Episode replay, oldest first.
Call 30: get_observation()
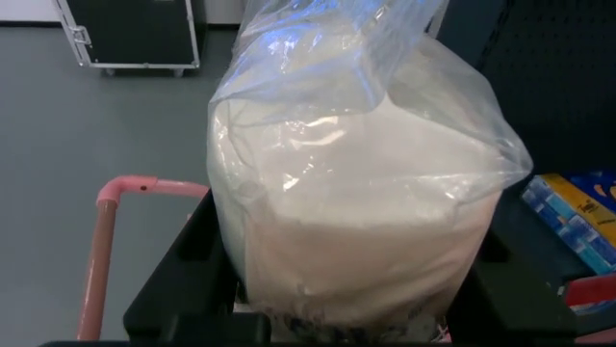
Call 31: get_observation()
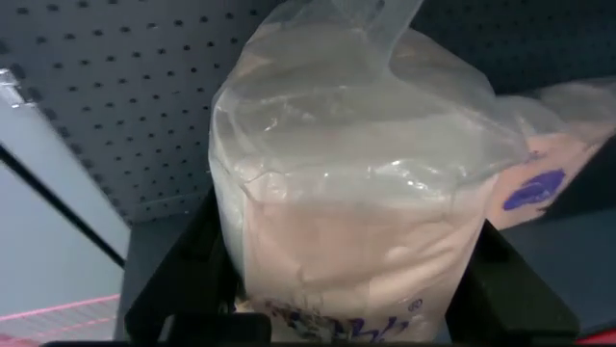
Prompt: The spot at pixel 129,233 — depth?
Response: I'd estimate 20.4 in.

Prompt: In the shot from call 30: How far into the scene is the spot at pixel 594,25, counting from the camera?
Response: 18.7 in or so.

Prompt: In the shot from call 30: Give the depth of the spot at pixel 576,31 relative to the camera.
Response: I'd estimate 18.8 in.

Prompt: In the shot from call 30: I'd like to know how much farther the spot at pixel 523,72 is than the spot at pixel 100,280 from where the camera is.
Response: Close to 3.5 in.

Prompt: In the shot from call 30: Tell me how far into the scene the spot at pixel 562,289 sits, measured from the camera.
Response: Close to 16.4 in.

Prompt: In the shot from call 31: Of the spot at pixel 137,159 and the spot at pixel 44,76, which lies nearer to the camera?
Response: I'd say the spot at pixel 44,76.

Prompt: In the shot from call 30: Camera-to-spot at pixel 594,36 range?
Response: The camera is 19.0 in from the spot at pixel 594,36.

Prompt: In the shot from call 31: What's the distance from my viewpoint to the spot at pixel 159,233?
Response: I'd say 19.1 in.

